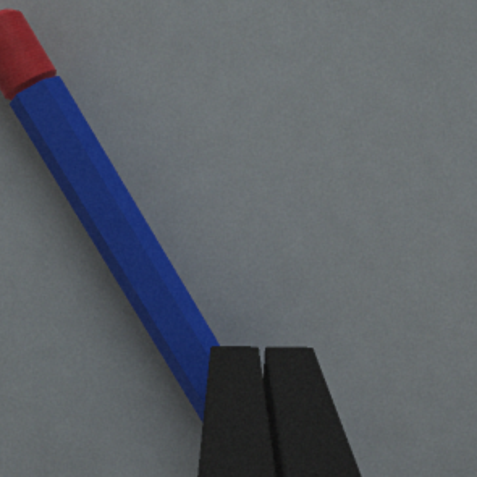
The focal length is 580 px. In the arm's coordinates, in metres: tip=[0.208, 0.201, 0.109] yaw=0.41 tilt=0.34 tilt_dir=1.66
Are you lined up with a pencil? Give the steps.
Pencil: at (97, 196)
Spot straight below the gripper: (245, 351)
Error right in the picture ~ -0.028 m
Error up in the picture ~ 0.031 m
Picture right, in the arm's axes = (cos(yaw), sin(yaw)) = (cos(0.41), sin(0.41)) = (0.917, 0.399)
Picture up, in the arm's axes = (-sin(yaw), cos(yaw)) = (-0.399, 0.917)
Move = error right * picture right + error up * picture up = -0.028 * (0.917, 0.399) + 0.031 * (-0.399, 0.917) = (-0.038, 0.017) m
Target = tip + move = (0.208, 0.201) + (-0.038, 0.017) = (0.170, 0.218) m
Distance to move = sqrt((-0.038)**2 + 0.017**2) = 0.042 m
Lined up (within 0.02 m)? 0.042 >= 0.02, so no
